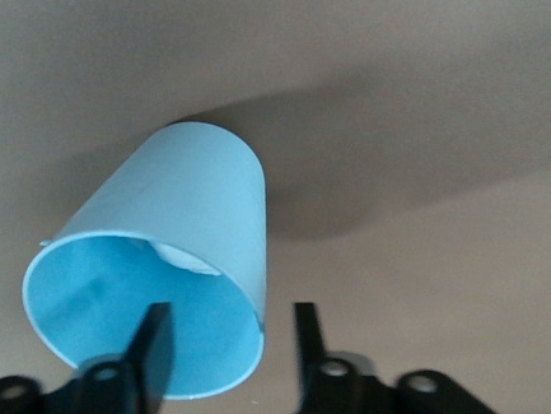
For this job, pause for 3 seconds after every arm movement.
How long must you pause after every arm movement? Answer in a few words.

3 seconds

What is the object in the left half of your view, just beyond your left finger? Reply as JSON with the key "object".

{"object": "cup"}

I need the offset from my fingertips to the cup @ column 185, row 208 along my own left/right, up/down and forward/back axes. Give it in cm. Round it. Answer in JSON. Use signs: + is right and down and forward.

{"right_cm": -1, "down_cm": -4, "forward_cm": -1}

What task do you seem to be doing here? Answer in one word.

Grasping

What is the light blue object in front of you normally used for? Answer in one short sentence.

It is normally used for holding drinks.

